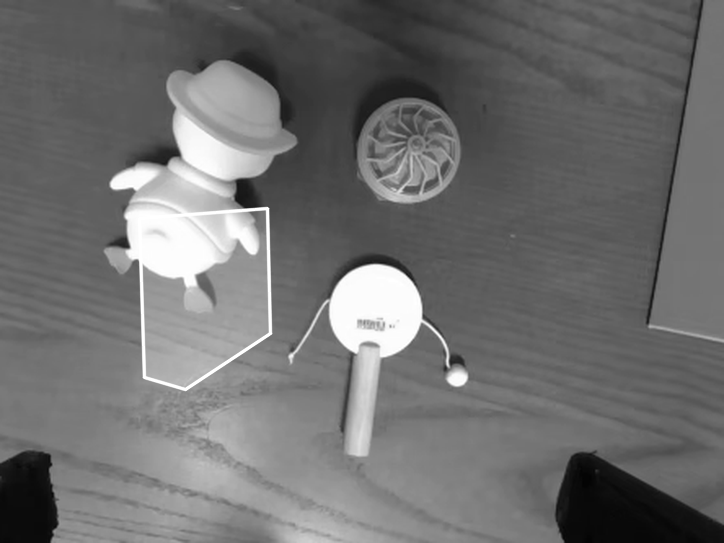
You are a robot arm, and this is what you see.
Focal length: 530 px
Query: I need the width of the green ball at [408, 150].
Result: 5.2cm
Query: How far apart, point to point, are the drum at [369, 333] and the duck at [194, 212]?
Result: 11.0cm
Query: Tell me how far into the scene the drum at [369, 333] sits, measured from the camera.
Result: 28.1cm
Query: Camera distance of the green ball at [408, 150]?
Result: 25.6cm
